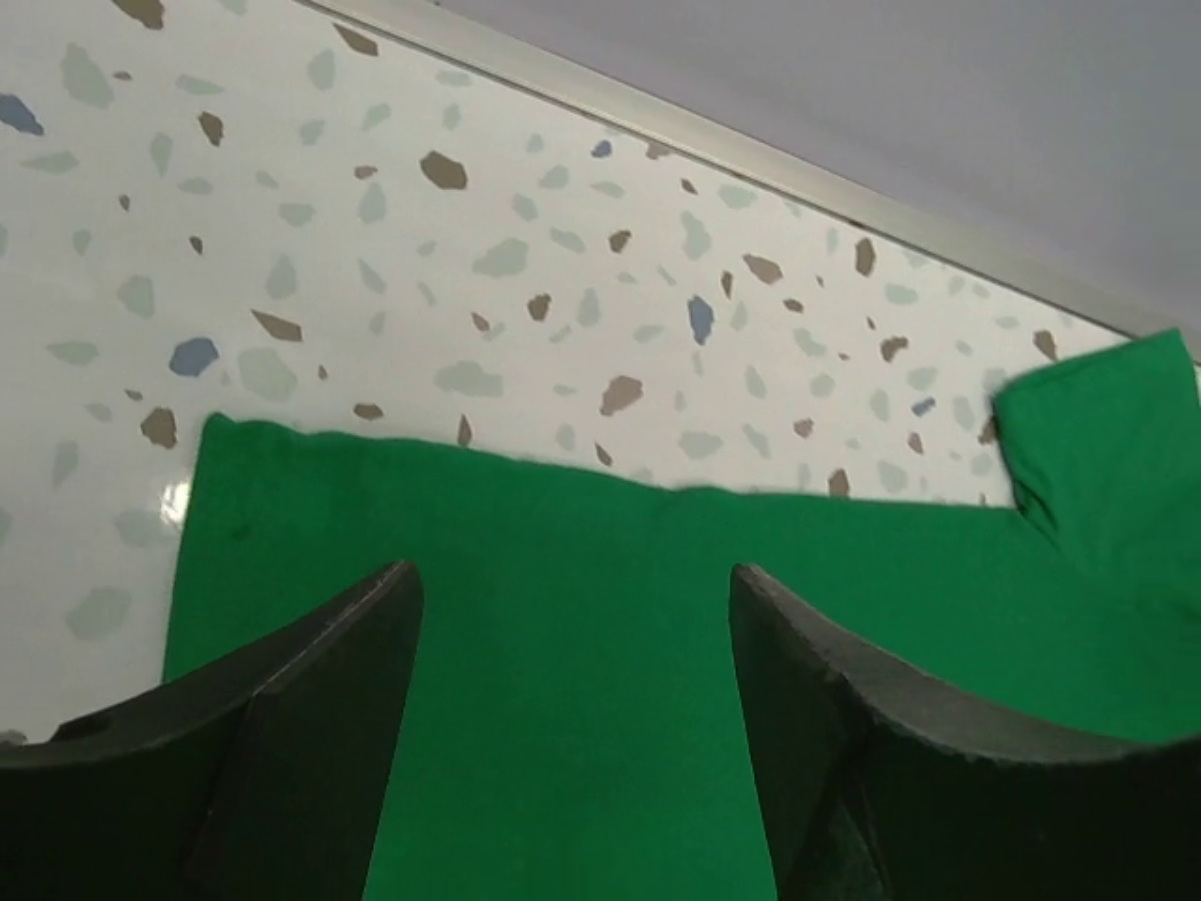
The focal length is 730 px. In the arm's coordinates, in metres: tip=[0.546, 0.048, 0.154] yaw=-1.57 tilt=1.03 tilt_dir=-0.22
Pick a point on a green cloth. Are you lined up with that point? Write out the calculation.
Green cloth: at (573, 764)
Where the gripper would land, going straight down: (459, 571)
Offset right in the picture ≈ 0.046 m
Offset up in the picture ≈ -0.074 m
Picture right, in the arm's axes = (cos(yaw), sin(yaw)) = (cos(-1.57), sin(-1.57)) = (0.001, -1.000)
Picture up, in the arm's axes = (-sin(yaw), cos(yaw)) = (1.000, 0.001)
Move = offset right × picture right + offset up × picture up = 0.046 × (0.001, -1.000) + (-0.074) × (1.000, 0.001) = (-0.074, -0.046) m
Goal = tip + move = (0.546, 0.048) + (-0.074, -0.046) = (0.472, 0.002) m
Length of the move = √((-0.074)² + (-0.046)²) = 0.087 m
Lined up (within 0.02 m)? 0.087 ≥ 0.02, so no
